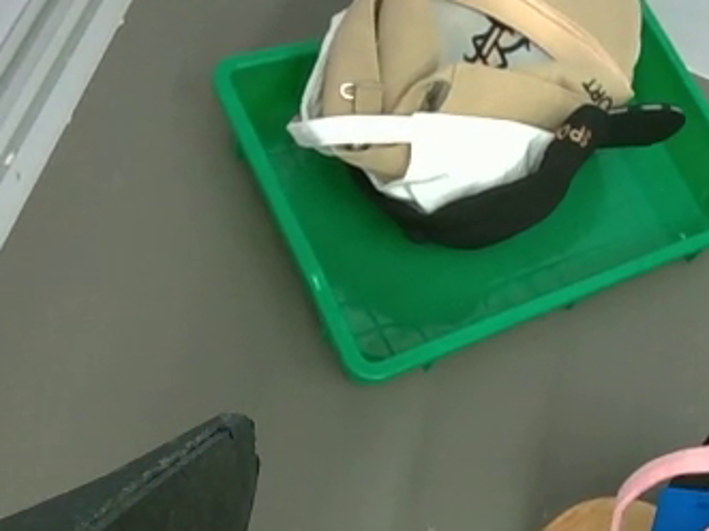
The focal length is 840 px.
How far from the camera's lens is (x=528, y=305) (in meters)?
0.554

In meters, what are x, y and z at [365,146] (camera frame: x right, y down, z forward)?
(0.008, -0.073, 0.532)

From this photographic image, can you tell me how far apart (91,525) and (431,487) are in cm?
47.8

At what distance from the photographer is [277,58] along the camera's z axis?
602 millimetres

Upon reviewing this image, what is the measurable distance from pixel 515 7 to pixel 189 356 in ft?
1.096

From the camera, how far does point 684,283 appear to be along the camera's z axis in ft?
2.155

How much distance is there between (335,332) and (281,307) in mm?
78

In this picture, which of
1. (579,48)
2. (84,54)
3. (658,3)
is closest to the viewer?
(579,48)

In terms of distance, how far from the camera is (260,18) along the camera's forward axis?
693mm

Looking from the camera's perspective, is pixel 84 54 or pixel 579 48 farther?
pixel 84 54

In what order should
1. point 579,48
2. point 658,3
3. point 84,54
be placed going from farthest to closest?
1. point 658,3
2. point 84,54
3. point 579,48

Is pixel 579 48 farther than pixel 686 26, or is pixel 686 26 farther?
pixel 686 26

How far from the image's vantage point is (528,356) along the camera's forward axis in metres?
0.605

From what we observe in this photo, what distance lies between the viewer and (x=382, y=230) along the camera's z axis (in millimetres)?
625

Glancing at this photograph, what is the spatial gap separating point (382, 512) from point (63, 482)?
0.193 m

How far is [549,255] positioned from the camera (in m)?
0.641

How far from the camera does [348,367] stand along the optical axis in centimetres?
51.8

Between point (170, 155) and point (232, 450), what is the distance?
0.512 meters

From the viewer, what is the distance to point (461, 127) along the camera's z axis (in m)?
0.529

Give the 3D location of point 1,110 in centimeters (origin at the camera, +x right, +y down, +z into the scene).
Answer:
(-24.7, -10.9, 64.8)

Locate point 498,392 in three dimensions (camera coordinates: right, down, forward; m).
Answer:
(0.103, 0.092, 0.590)

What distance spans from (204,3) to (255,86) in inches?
4.77

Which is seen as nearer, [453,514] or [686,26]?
[453,514]
